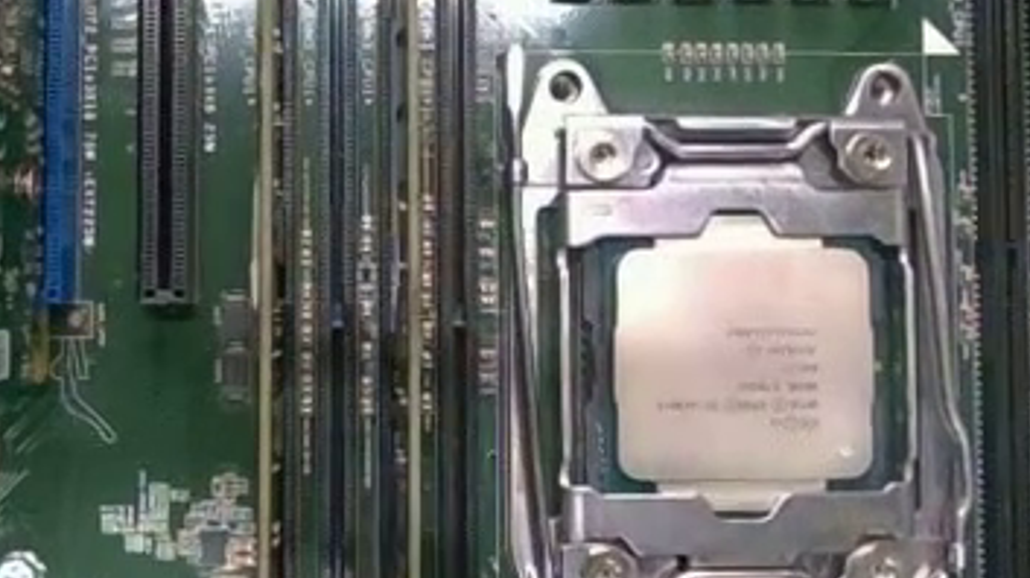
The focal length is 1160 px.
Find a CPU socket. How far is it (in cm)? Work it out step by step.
Pixel: (736, 436)
Edge pixels: (509, 359), (955, 359)
Apparent span = 955 − 509 = 446 px
Actual span ≈ 7.6 cm
Distance from the camera = focal length × actual span ÷ apparent span = 1160 × 7.6 ÷ 446 = 19.8 cm
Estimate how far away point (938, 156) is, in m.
0.199
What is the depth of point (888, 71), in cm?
20.0
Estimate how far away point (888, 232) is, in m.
0.194
